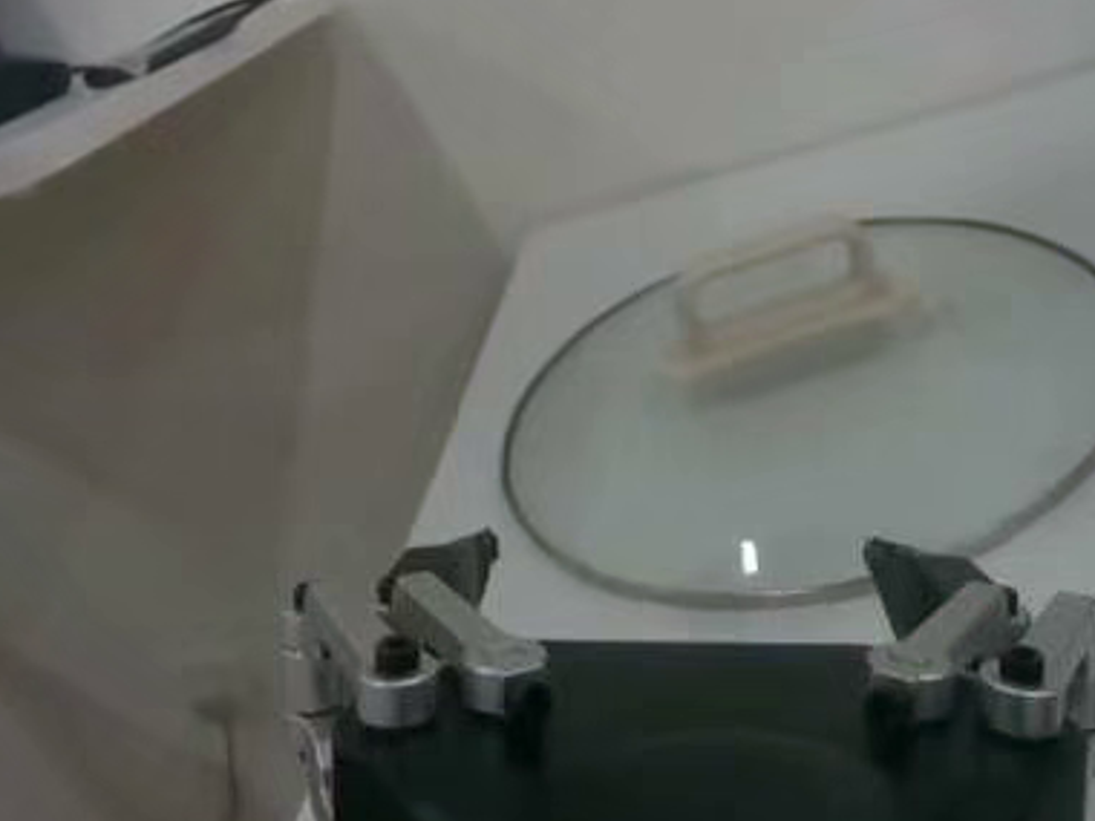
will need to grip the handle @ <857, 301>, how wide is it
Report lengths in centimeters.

4.6 centimeters

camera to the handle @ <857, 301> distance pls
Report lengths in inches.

16.1 inches

